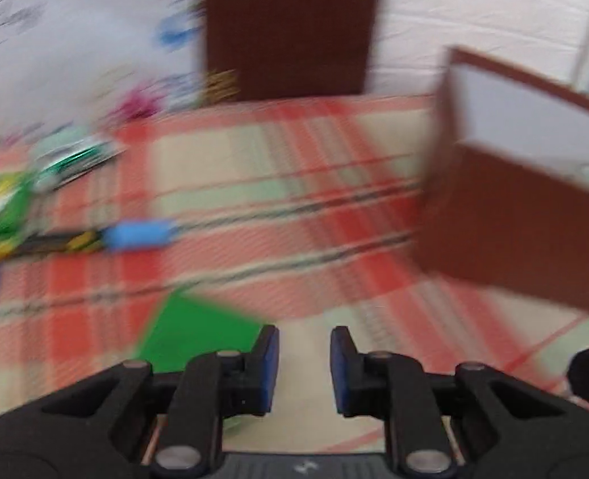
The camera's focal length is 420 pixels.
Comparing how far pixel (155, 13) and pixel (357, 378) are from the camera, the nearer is pixel (357, 378).
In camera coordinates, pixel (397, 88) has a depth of 490 mm.
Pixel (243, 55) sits 381 mm from the camera.
